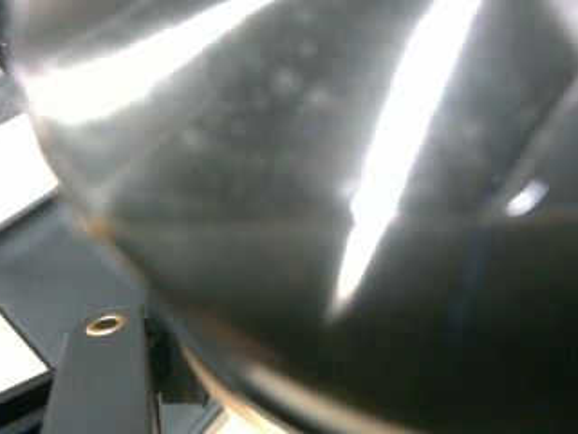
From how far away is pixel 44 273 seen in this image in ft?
0.963

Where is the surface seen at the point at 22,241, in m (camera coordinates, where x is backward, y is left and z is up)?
(-0.307, 0.195, -0.018)

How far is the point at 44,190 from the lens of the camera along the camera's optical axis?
12.74 inches

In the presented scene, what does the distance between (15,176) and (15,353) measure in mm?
142

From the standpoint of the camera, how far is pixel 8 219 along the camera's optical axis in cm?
31.2

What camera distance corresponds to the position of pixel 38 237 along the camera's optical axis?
307 mm

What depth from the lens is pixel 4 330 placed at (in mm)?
274

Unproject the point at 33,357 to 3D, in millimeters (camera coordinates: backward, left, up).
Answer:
(-264, 162, -89)

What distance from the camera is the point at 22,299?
285 millimetres

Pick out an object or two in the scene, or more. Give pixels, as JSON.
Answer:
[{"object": "jar", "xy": [394, 226]}]

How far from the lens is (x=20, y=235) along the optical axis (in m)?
0.309

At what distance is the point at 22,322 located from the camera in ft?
0.907
